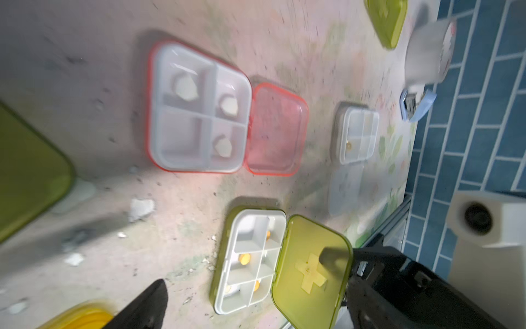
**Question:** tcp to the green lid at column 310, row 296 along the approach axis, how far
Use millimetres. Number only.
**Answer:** 44

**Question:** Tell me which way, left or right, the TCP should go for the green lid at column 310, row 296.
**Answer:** right

